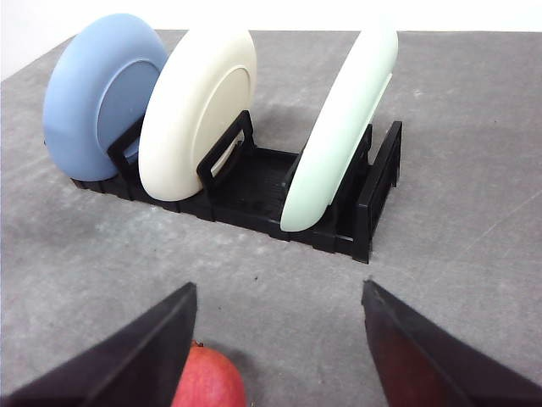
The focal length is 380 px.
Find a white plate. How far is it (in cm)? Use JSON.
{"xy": [199, 114], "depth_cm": 33.5}
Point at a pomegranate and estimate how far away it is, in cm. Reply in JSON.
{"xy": [207, 380], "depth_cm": 24.4}
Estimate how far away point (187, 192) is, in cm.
38.9
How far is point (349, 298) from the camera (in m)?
0.34
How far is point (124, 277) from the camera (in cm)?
39.5
